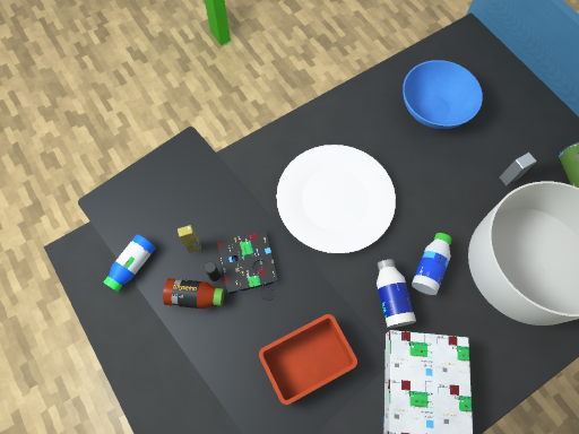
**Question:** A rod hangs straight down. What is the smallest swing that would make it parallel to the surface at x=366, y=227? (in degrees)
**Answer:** 75°.

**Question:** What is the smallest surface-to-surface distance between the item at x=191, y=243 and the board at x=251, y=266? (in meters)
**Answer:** 0.032 meters.

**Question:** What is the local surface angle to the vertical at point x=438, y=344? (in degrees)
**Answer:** 90°.

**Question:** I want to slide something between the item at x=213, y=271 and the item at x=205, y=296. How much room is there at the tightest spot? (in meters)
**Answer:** 0.010 meters.

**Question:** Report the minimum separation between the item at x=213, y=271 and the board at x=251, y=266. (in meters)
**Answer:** 0.007 meters.

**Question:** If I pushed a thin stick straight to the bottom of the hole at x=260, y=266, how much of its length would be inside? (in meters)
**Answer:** 0.006 meters.

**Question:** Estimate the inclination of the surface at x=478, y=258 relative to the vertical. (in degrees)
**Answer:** 2°.

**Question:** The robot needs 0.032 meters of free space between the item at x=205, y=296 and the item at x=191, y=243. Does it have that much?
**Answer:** Yep.

